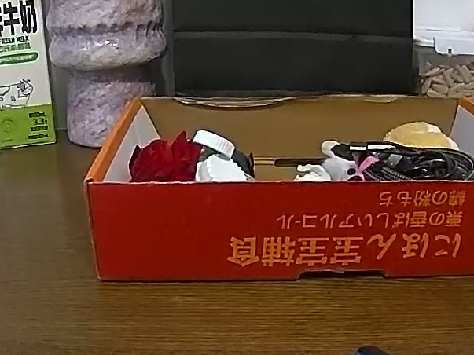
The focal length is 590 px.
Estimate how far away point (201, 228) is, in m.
0.36
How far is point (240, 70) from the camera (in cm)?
60.1
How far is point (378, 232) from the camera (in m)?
0.35
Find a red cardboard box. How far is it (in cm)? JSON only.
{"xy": [270, 229], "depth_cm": 35.5}
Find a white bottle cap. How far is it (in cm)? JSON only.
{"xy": [213, 140], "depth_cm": 40.7}
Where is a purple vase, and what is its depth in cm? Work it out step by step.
Position in the image: (104, 20)
Edge pixels: (49, 43), (164, 32)
Size in the image = sqrt((164 - 49)^2 + (43 - 32)^2) = 116 px
Actual size: about 12.4 cm
Depth = focal length * actual size / size in the image = 590 * 12.4 / 116 = 63.1 cm
